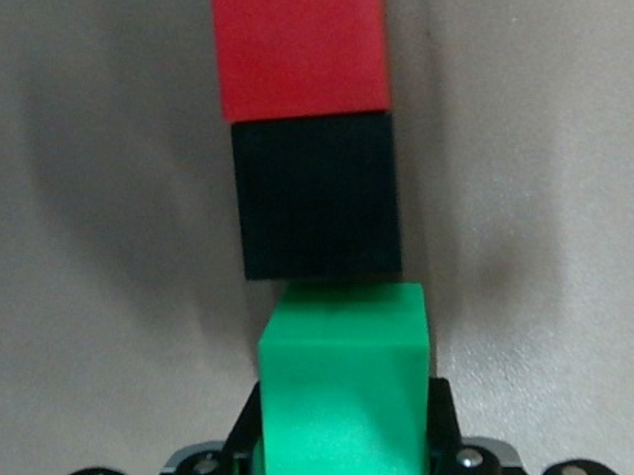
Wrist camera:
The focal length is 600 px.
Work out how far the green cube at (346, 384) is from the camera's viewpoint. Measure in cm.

It's 12.7 centimetres away.

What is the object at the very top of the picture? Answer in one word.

Block

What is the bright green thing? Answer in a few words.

A green cube

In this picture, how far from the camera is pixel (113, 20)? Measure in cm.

It's 16.4 centimetres away.

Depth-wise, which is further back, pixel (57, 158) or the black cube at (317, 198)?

Pixel (57, 158) is more distant.

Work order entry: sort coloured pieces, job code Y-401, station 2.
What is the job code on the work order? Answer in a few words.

Y-401

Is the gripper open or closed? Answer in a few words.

Closed around an object

